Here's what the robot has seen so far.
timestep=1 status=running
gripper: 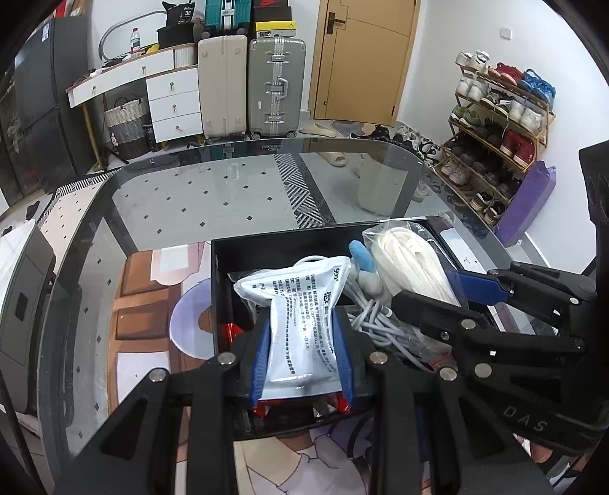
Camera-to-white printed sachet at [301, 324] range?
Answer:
The white printed sachet at [301, 324] sits 0.117 m from the camera.
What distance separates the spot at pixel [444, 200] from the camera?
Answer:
In this image, the depth of the spot at pixel [444, 200] is roughly 0.398 m.
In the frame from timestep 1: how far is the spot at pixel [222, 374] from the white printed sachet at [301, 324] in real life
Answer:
From the white printed sachet at [301, 324] to the spot at pixel [222, 374] it is 0.055 m.
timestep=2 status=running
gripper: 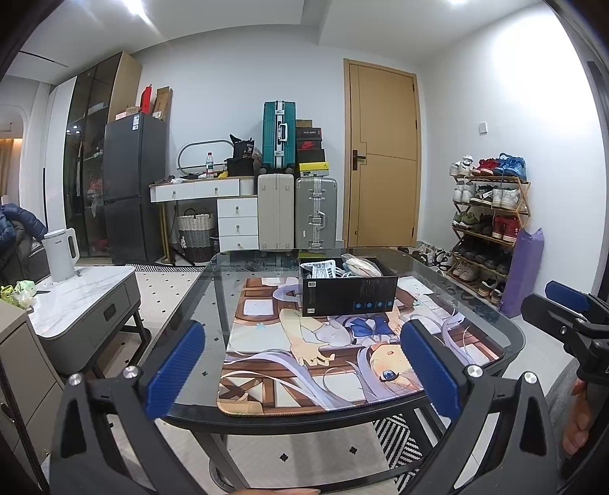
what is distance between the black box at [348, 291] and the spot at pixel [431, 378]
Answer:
The estimated distance from the spot at pixel [431, 378] to the black box at [348, 291] is 0.332 m.
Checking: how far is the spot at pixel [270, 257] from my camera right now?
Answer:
The range from the camera to the spot at pixel [270, 257] is 0.765 m.
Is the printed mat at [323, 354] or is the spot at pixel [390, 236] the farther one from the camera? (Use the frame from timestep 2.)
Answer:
Of the pair the printed mat at [323, 354] and the spot at pixel [390, 236], the one farther out is the spot at pixel [390, 236].
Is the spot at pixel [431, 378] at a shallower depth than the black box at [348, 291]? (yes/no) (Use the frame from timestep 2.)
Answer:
yes
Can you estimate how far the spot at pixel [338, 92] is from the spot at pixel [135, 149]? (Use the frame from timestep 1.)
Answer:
A straight line from the spot at pixel [135, 149] to the spot at pixel [338, 92] would be 1.740 m long.
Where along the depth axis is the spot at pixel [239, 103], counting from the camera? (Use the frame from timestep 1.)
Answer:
The distance from the camera to the spot at pixel [239, 103] is 1.219 m.
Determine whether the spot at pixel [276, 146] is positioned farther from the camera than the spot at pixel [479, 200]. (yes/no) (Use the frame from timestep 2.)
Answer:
yes
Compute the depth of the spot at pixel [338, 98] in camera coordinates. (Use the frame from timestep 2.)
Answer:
The spot at pixel [338, 98] sits 2.074 m from the camera.
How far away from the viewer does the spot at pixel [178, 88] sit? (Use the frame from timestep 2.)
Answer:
Seen from the camera, the spot at pixel [178, 88] lies at a depth of 1.836 m.
